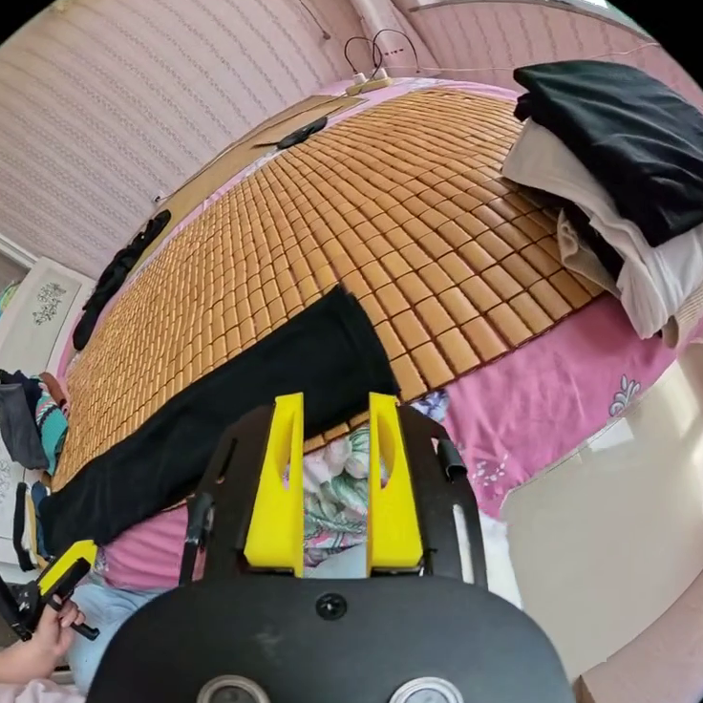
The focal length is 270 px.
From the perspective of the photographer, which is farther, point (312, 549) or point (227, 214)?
point (227, 214)

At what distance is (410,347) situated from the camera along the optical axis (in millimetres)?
208

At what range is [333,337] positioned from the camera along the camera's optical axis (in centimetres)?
23.4

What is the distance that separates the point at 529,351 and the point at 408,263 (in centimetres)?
13.6

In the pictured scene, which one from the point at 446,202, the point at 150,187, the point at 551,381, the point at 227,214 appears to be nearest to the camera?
the point at 551,381

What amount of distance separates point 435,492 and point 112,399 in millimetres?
627

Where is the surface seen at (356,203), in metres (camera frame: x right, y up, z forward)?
(0.009, 0.196, 0.333)

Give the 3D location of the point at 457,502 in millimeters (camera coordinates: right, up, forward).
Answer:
(31, -42, 65)

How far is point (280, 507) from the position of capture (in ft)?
0.204

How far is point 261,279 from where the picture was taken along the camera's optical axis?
1.111 ft

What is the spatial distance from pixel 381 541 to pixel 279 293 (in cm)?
29.1

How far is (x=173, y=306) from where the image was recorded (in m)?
0.445

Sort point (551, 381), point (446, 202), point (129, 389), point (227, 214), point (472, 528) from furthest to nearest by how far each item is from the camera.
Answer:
point (227, 214) > point (129, 389) > point (446, 202) > point (551, 381) > point (472, 528)

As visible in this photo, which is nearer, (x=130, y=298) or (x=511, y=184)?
(x=511, y=184)

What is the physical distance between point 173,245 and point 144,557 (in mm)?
748

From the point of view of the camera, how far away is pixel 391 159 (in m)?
0.366

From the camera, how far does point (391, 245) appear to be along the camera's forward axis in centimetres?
27.1

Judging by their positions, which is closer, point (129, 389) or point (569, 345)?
point (569, 345)

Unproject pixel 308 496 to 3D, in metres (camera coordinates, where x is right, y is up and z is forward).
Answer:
(-0.032, -0.111, 0.186)

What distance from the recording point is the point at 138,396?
365mm

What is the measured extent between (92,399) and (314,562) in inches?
27.50

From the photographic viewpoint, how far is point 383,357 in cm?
20.9

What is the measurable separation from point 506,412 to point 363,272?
181 mm
